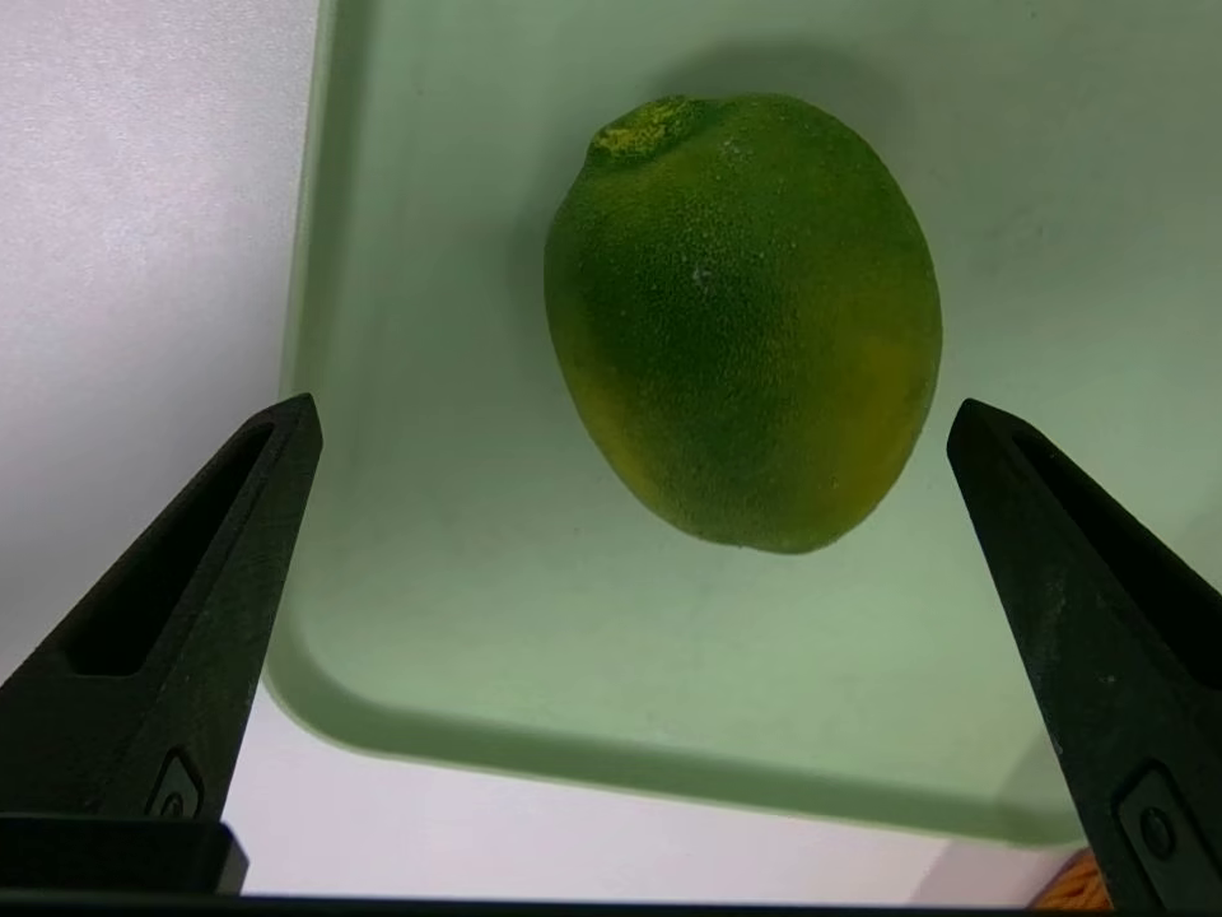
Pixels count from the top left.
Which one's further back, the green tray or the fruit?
green tray
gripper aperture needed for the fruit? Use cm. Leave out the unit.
6.2
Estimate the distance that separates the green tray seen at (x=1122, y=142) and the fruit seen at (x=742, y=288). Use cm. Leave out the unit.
10.9
